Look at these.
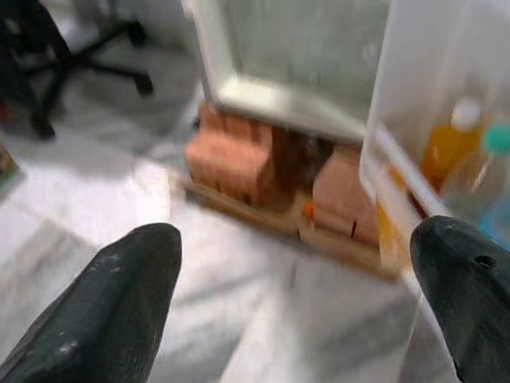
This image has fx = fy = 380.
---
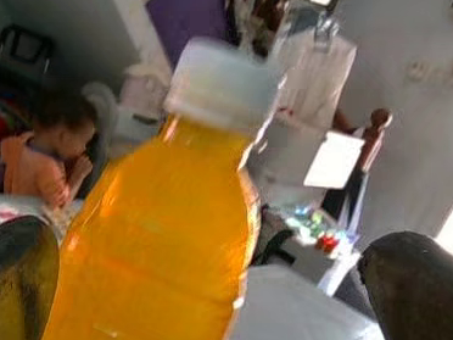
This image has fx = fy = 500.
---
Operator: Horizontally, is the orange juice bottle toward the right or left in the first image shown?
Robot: right
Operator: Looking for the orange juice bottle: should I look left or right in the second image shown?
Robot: left
